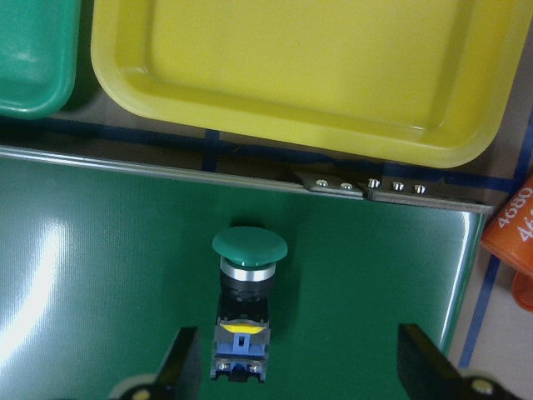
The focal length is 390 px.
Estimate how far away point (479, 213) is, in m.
0.227
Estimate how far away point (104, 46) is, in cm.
22.6
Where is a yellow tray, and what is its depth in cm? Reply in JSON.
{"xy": [404, 81], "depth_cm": 27.1}
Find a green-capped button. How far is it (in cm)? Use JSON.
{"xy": [248, 246], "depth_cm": 20.6}
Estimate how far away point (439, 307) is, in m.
0.240
